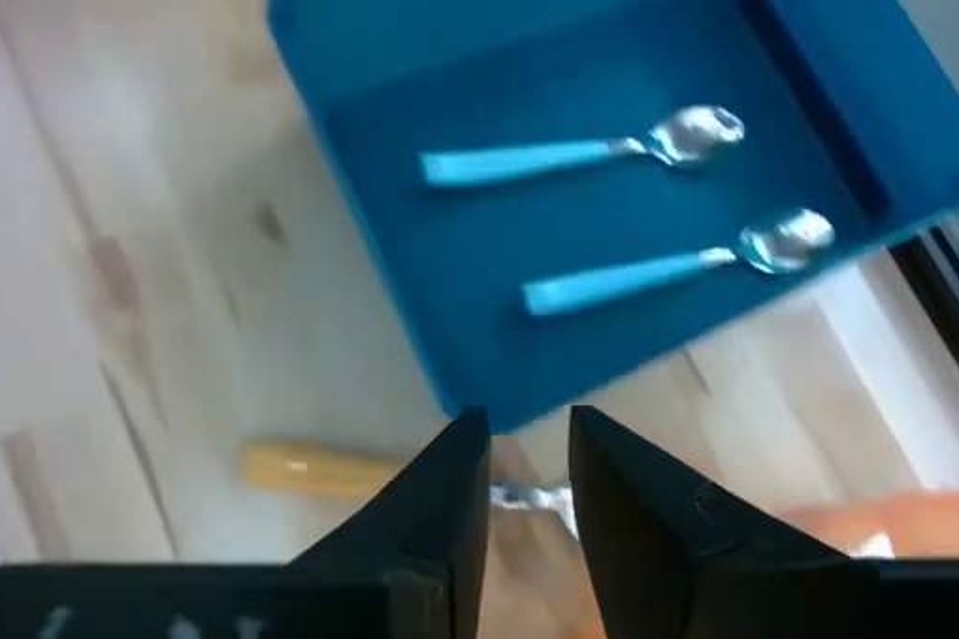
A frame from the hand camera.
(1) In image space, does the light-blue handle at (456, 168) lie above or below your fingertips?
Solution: Above.
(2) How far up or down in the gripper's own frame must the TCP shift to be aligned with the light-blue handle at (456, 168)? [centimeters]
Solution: 2.7 cm up.
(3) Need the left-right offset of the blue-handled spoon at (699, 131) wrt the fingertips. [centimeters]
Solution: 9.1 cm right.
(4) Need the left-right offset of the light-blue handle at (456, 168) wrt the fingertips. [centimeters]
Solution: 2.4 cm left.
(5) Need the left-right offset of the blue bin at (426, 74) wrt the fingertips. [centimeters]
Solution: 4.0 cm left.
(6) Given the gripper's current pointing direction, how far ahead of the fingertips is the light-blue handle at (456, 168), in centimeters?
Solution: ~18.7 cm.
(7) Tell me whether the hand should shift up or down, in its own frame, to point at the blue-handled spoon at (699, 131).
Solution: Up.
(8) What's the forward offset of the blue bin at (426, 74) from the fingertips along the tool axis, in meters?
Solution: ~0.228 m.
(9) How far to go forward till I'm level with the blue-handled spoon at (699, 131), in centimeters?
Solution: ~21.0 cm.
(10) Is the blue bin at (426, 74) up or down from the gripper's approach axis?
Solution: Up.
